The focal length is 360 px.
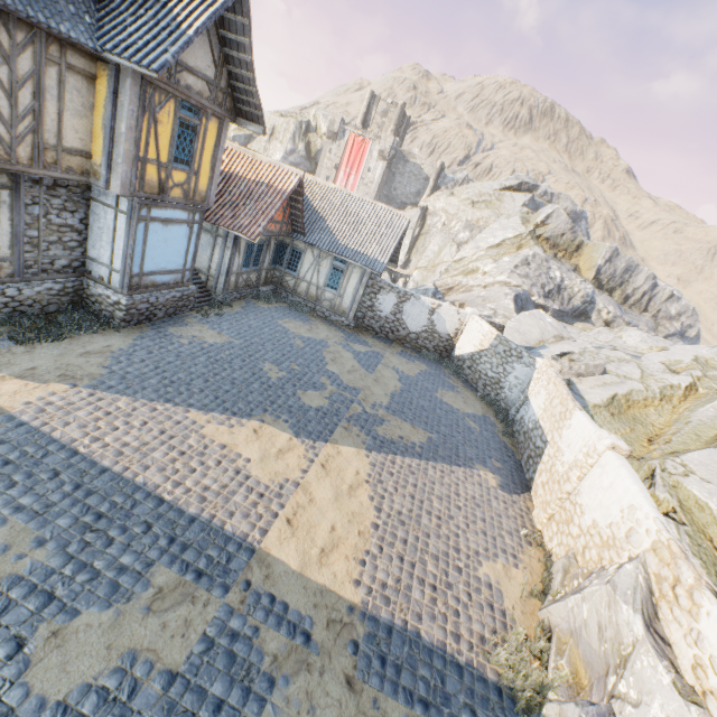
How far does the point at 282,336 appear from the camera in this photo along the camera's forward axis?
1545cm

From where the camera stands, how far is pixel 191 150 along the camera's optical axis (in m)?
11.4

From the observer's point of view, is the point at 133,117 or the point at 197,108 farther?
the point at 197,108

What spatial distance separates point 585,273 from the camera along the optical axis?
33.8 metres

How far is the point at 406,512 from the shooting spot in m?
8.79

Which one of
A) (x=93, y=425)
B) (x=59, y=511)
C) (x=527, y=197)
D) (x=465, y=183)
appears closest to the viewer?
(x=59, y=511)

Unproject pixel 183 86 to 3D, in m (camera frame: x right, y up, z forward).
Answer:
(-4.93, 7.64, 10.08)

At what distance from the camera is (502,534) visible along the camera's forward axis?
9344mm

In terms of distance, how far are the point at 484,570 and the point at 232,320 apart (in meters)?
12.4

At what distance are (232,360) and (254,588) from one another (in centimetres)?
772

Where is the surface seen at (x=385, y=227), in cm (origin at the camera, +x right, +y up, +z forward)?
(145, 689, 1894)

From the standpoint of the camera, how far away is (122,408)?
8445mm

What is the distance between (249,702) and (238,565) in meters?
1.89

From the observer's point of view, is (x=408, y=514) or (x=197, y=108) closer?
(x=408, y=514)

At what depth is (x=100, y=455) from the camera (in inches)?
281

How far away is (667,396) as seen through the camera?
15.2 metres

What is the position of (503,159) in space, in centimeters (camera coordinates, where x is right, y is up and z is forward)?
(3091, 4236, 7638)

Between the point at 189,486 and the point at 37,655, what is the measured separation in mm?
3085

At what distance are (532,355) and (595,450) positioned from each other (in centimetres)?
751

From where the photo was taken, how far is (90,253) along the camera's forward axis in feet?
36.7

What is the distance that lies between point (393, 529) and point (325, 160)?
5149cm

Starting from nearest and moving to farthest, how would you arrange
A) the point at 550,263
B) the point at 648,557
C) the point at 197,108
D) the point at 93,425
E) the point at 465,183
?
1. the point at 648,557
2. the point at 93,425
3. the point at 197,108
4. the point at 550,263
5. the point at 465,183

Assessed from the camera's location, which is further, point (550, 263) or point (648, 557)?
point (550, 263)
